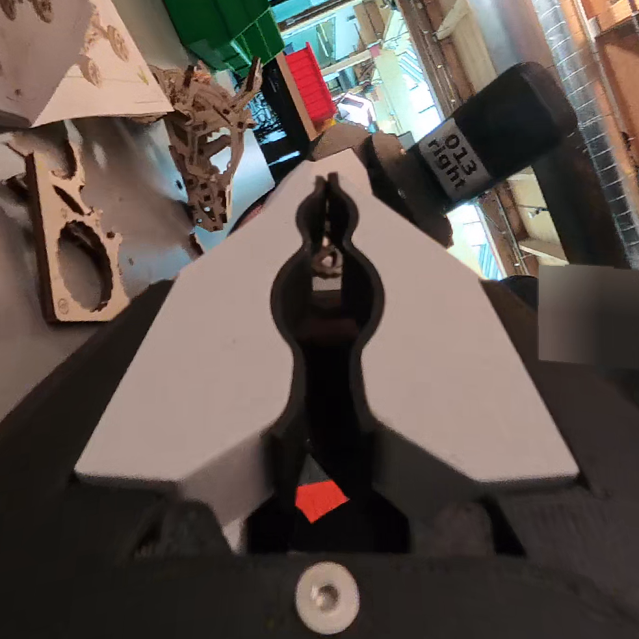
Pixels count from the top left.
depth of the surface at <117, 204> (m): 0.235
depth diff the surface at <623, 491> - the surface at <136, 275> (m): -0.163
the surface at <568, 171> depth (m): 4.209
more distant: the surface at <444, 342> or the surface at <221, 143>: surface at <221, 143>
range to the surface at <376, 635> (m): 0.052
